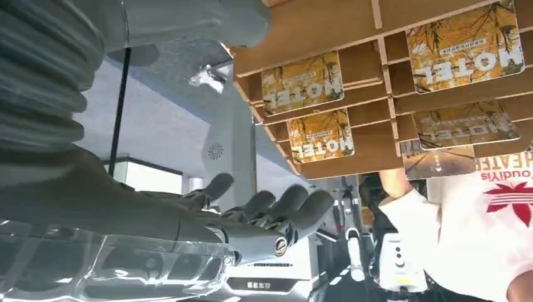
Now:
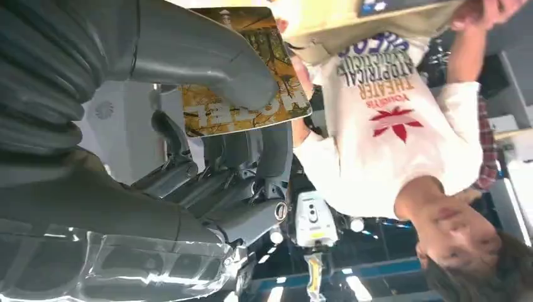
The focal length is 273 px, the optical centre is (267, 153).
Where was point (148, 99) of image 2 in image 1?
[248, 138]
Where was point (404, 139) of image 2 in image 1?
[527, 222]
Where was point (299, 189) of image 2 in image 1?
[384, 229]
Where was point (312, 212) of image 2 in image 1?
[398, 256]
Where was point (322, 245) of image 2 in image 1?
[408, 292]
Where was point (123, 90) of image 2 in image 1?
[230, 134]
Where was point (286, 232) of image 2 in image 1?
[367, 271]
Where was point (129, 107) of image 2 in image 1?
[234, 148]
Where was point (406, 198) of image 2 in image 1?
[527, 292]
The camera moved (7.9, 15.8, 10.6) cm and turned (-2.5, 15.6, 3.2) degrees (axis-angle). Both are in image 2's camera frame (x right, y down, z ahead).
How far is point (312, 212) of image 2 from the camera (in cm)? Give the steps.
Same point in image 1: (398, 256)
Lens distortion: small
With the camera's turn undone = (398, 256) rotated by (2.5, -15.6, -3.2) degrees = (319, 230)
Shift in y = 230 - 212 = 18 px
Pixels from centre = 230 - 153 = 77 px
Depth = (focal length * move down - pixels from centre * move ahead) / shift = (273 * 15.8 - 77 * 10.6) / 18 = (4313.4 - 816.2) / 18 = 3497.2 / 18 = 194.3 cm
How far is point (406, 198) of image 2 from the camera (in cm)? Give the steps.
Same point in image 1: (527, 292)
Lens distortion: small
With the camera's turn undone = (527, 292) rotated by (2.5, -15.6, -3.2) degrees = (414, 244)
Shift in y = 244 - 198 = 46 px
Pixels from centre = 244 - 153 = 91 px
Depth = (focal length * move down - pixels from centre * move ahead) / shift = (273 * 15.8 - 91 * 10.6) / 46 = (4313.4 - 964.6) / 46 = 3348.8 / 46 = 72.8 cm
